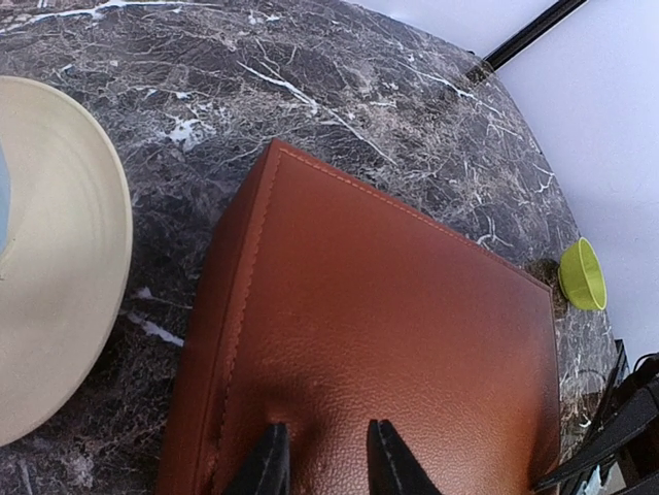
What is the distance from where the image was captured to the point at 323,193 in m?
0.143

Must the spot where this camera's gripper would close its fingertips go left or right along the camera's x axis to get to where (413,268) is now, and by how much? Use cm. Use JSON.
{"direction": "right", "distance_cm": 3.8}

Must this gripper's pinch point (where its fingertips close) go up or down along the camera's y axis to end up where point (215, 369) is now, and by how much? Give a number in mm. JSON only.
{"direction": "up", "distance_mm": 18}

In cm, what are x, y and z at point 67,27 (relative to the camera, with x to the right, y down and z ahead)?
(-20.1, -17.5, 19.1)

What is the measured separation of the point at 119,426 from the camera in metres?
0.140

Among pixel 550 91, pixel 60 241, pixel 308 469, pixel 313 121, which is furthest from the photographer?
pixel 550 91

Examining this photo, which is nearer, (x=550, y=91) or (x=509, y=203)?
(x=509, y=203)

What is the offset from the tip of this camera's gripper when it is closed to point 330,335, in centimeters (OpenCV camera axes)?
(0.1, -2.4, 2.6)

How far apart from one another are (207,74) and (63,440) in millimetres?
262

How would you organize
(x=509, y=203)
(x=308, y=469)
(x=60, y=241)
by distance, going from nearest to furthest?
(x=308, y=469), (x=60, y=241), (x=509, y=203)

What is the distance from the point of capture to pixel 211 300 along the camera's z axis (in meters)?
0.134

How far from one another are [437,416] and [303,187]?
0.353ft

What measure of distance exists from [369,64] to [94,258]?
0.352 metres

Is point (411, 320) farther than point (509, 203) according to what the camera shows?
No

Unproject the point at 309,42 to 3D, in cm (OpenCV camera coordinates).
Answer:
(-1.2, -21.6, 32.8)

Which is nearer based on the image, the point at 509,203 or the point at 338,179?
the point at 338,179

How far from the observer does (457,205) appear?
35.3cm

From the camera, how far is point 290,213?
0.429ft

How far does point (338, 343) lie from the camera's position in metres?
0.119

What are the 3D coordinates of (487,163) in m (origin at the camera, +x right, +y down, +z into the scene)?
(0.227, -0.116, 0.435)

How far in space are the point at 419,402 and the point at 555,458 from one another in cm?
13.0

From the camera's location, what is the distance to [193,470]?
0.276ft

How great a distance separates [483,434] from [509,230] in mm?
328

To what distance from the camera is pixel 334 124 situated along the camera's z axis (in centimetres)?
29.7

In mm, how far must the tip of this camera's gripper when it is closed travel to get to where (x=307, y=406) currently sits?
14

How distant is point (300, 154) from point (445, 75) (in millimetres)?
451

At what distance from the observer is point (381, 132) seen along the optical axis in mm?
328
